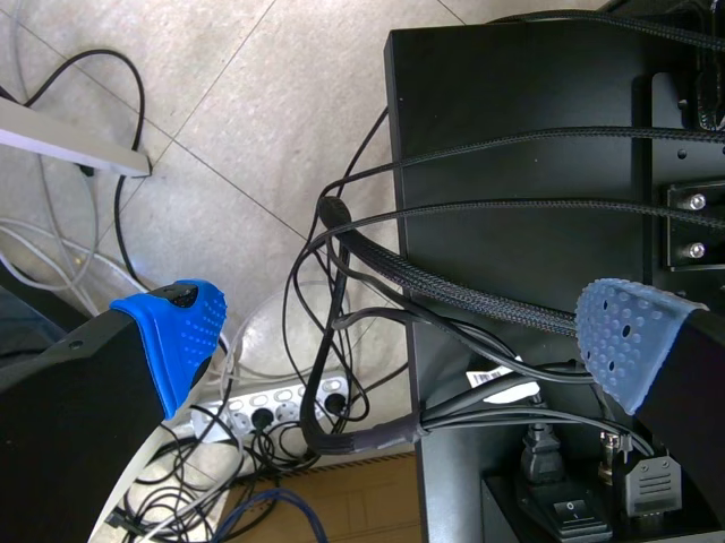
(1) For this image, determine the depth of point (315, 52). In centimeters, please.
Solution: roughly 77.8 centimeters
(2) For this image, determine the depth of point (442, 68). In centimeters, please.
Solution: roughly 26.9 centimeters
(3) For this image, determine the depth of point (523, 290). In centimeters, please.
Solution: roughly 29.0 centimeters
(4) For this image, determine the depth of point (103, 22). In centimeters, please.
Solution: roughly 75.0 centimeters
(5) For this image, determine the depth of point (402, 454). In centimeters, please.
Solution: roughly 84.0 centimeters
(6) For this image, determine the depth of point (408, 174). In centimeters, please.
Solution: roughly 27.5 centimeters
